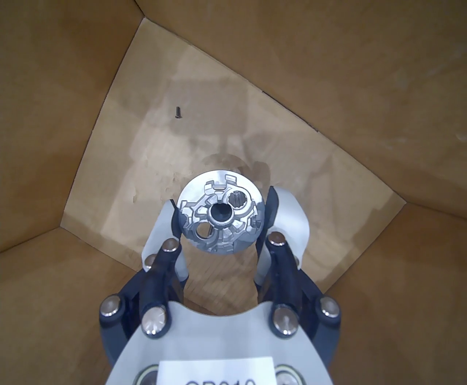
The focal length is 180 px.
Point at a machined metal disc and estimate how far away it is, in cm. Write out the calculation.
Pixel: (221, 206)
Edges: (179, 218), (264, 206)
Size in the image = √((264 − 179)² + (218 − 206)²) = 86 px
True size ≈ 5.3 cm
Distance from the camera = focal length × true size ÷ size in the image = 180 × 5.3 ÷ 86 = 11.1 cm
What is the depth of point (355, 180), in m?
0.160
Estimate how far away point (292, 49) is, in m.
0.086
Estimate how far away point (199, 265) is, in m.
0.185
